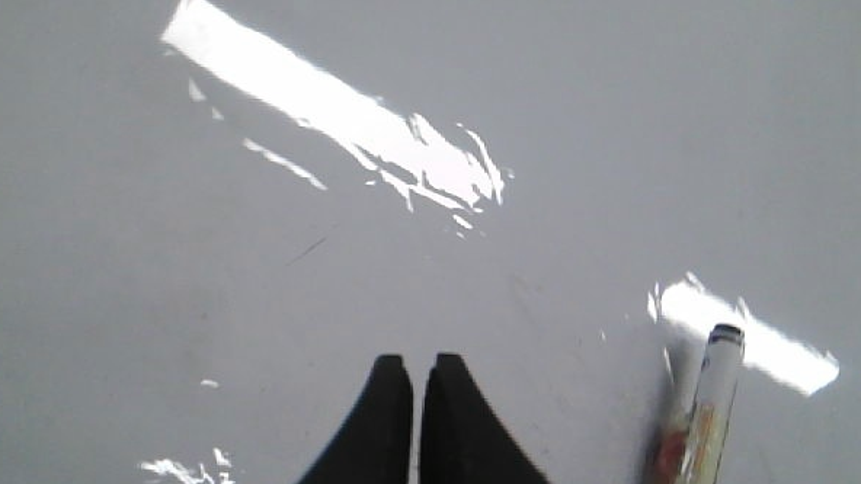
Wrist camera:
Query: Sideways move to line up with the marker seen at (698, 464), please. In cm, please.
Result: 12.1 cm right
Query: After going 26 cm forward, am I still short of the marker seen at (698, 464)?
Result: no
